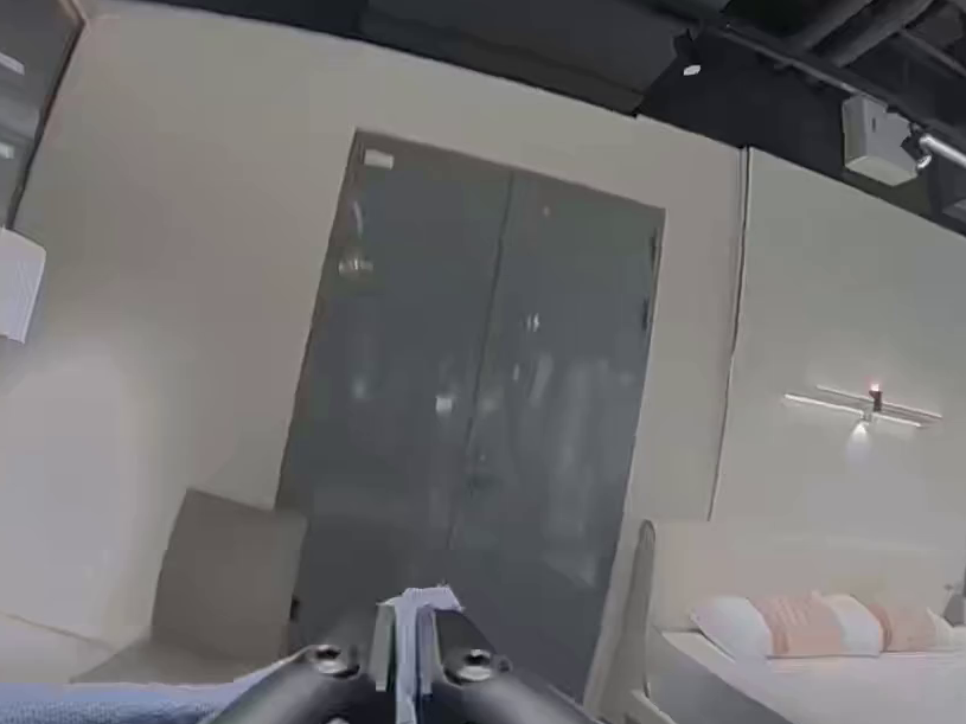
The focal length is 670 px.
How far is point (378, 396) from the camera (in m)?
2.698
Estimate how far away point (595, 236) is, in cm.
294.3
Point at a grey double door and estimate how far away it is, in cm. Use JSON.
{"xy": [465, 393], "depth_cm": 275.7}
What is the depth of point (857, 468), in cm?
295.1
